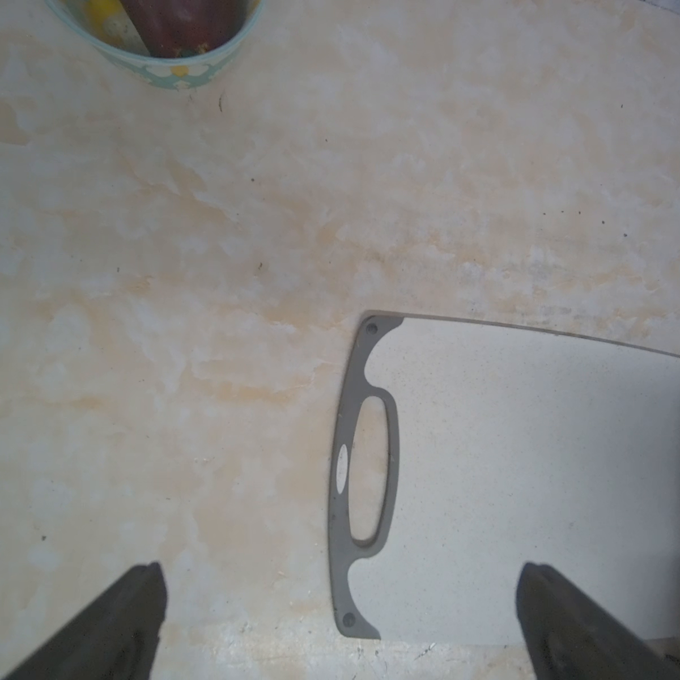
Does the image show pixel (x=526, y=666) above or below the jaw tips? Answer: Pixel (x=526, y=666) appears below the jaw tips in the image.
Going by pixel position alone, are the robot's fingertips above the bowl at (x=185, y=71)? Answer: No.
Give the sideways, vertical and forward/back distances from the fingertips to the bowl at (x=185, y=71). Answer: The TCP reaches the bowl at (x=185, y=71) after a tool-frame translation of 7.6 cm to the left, 12.3 cm up and 18.6 cm forward.
